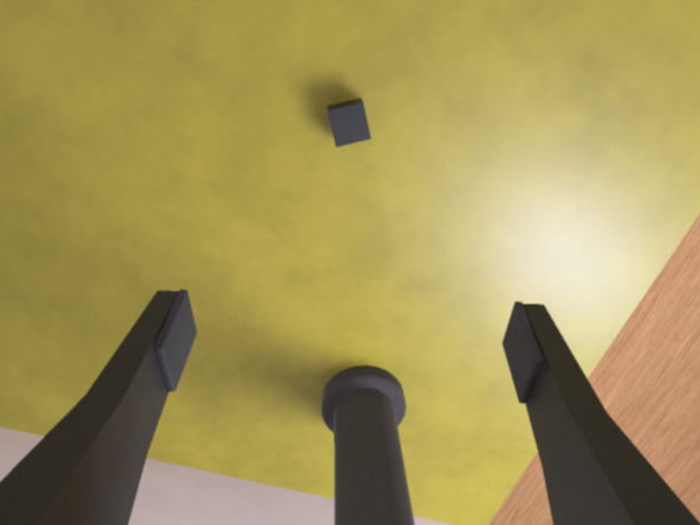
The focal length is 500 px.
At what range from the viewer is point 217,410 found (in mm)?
544

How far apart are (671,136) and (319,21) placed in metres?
0.32

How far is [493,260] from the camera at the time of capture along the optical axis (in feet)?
1.57

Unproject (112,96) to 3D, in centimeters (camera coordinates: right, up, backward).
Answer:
(-19.0, 13.3, -40.3)

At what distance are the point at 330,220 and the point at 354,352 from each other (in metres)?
0.15

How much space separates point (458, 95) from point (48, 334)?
17.57 inches

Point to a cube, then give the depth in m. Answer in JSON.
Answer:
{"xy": [349, 122], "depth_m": 0.390}

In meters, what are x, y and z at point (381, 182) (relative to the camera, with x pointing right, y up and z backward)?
(0.028, 0.071, -0.442)

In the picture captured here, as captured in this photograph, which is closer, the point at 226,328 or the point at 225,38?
the point at 225,38

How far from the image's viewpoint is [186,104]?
0.41 metres

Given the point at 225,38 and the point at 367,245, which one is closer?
the point at 225,38

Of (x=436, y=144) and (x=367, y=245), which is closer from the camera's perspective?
(x=436, y=144)

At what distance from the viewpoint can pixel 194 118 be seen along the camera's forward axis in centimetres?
41.2

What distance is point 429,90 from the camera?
16.15 inches

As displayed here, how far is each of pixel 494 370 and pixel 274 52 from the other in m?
0.38

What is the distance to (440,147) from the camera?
431 mm

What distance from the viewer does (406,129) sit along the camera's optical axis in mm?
423

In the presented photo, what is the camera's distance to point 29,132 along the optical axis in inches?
16.22
